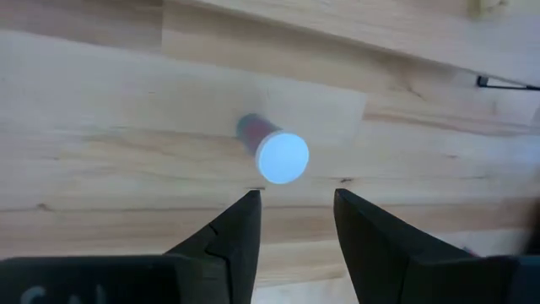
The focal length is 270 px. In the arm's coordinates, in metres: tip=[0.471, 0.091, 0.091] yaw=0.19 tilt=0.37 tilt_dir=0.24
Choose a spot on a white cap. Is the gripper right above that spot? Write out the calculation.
White cap: pixel (282, 156)
Spot straight below the gripper: (273, 176)
Offset right in the image ≈ 0.006 m
Offset up in the image ≈ 0.010 m
Image right, in the arm's axes = (cos(yaw), sin(yaw)) = (cos(0.19), sin(0.19)) = (0.982, 0.189)
Image up, in the arm's axes = (-sin(yaw), cos(yaw)) = (-0.189, 0.982)
Move = offset right · image right + offset up · image up = 0.006 · (0.982, 0.189) + 0.010 · (-0.189, 0.982) = (0.004, 0.011) m
Target = tip + move = (0.471, 0.091) + (0.004, 0.011) = (0.475, 0.102) m
Distance to move = √(0.004² + 0.011²) = 0.012 m
Lined up (within 0.02 m)? 0.012 < 0.02, so yes
